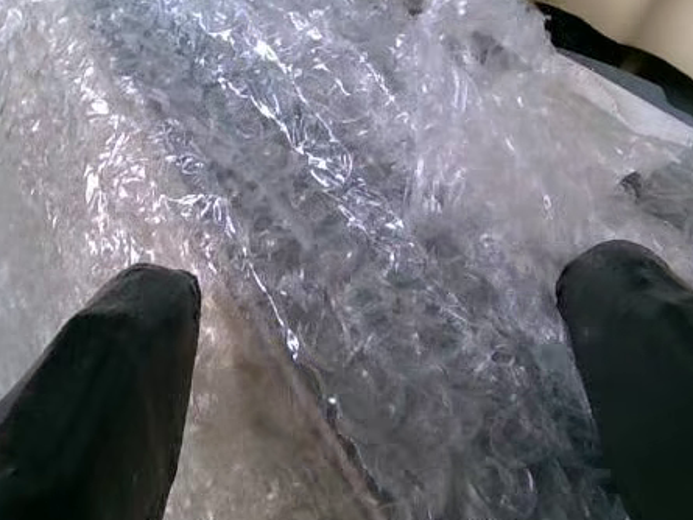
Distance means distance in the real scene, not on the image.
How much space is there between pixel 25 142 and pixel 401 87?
0.11 m

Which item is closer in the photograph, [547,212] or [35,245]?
[547,212]

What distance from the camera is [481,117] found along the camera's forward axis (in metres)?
0.12

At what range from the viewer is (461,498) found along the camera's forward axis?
9.0cm

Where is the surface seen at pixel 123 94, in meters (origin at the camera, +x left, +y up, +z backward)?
(0.051, 0.038, -0.143)

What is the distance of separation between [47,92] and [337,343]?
11.3 centimetres

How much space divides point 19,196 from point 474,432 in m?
0.14

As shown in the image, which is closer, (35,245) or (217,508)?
(217,508)

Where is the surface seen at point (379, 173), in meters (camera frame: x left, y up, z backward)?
(-0.006, 0.016, -0.117)

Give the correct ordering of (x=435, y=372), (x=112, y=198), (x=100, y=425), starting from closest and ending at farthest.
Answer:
(x=100, y=425), (x=435, y=372), (x=112, y=198)

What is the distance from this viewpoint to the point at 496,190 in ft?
0.37

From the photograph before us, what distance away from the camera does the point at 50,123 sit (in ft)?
0.52

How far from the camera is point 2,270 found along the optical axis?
0.18m

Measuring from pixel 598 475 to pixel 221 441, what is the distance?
60 mm

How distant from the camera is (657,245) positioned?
113 millimetres

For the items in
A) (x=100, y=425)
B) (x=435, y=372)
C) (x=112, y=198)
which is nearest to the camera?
(x=100, y=425)

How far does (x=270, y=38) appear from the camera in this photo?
13.8 centimetres

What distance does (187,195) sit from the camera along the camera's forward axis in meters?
0.12

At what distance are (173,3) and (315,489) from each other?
120 millimetres

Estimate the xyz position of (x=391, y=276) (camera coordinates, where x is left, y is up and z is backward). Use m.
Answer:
(-0.008, -0.003, -0.107)

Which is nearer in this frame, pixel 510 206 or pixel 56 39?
pixel 510 206

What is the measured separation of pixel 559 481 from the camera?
3.49 inches
